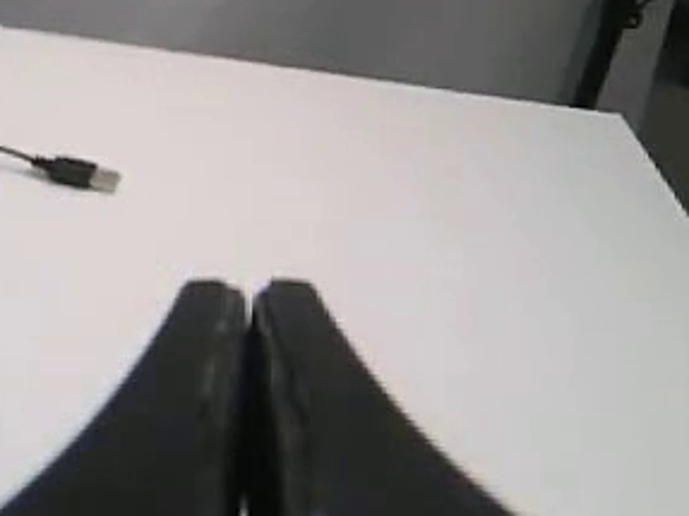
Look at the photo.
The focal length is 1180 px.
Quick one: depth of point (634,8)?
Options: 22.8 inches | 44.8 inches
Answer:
44.8 inches
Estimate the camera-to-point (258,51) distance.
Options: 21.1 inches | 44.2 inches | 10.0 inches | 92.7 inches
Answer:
44.2 inches
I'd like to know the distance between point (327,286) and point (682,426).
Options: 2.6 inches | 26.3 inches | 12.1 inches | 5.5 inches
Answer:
5.5 inches
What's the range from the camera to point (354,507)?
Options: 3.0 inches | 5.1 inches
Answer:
3.0 inches
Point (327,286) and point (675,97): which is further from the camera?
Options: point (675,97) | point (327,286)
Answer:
point (675,97)
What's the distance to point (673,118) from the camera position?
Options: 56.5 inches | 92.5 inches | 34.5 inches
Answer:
92.5 inches
